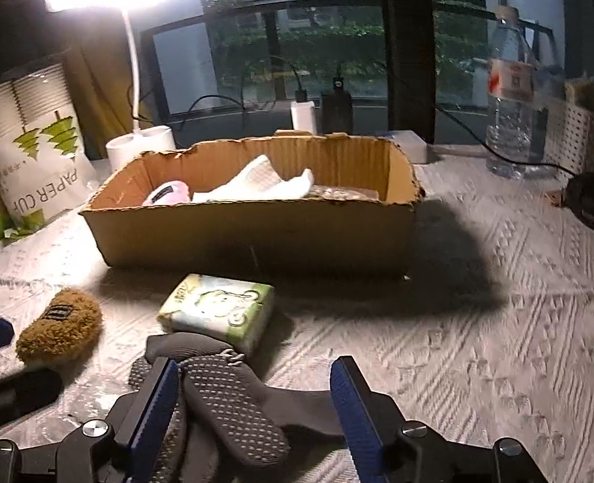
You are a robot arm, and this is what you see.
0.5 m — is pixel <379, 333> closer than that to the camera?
Yep.
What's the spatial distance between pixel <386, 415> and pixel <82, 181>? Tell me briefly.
Close to 0.472 m.
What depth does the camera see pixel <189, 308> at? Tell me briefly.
Around 0.196 m.
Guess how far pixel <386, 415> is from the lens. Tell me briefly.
It's roughly 0.083 m from the lens.
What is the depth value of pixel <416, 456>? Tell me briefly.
The depth is 0.066 m.
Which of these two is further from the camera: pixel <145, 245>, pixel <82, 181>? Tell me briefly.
Pixel <82, 181>, by depth.
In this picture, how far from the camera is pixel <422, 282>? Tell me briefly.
Depth: 0.237 m.
